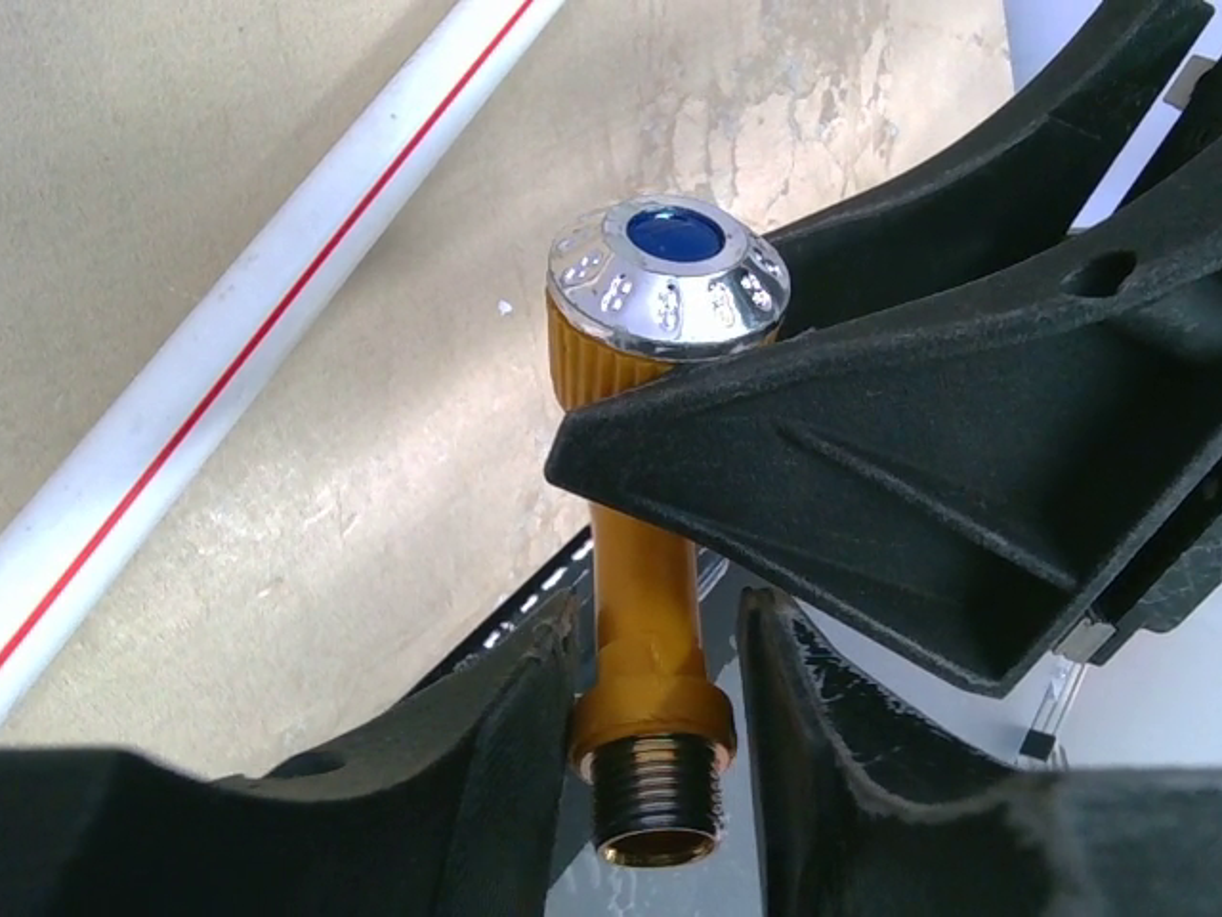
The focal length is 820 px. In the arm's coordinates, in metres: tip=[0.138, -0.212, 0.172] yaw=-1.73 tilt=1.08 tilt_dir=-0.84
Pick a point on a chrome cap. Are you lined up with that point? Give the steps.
Chrome cap: pixel (669, 281)
Spot straight below the gripper: (291, 518)
Error right in the image: about -0.018 m (as if seen from straight overhead; perspective puts the point's pixel right of the landing spot)
Error up in the image: about 0.054 m
Image right, in the arm's axes = (cos(yaw), sin(yaw)) = (cos(-1.73), sin(-1.73)) = (-0.159, -0.987)
Image up, in the arm's axes = (-sin(yaw), cos(yaw)) = (0.987, -0.159)
Move = error right * image right + error up * image up = -0.018 * (-0.159, -0.987) + 0.054 * (0.987, -0.159) = (0.056, 0.009) m
Target = tip + move = (0.138, -0.212) + (0.056, 0.009) = (0.194, -0.203) m
Distance to move = sqrt(0.056^2 + 0.009^2) = 0.057 m
Lined up (within 0.02 m)? 0.057 >= 0.02, so no
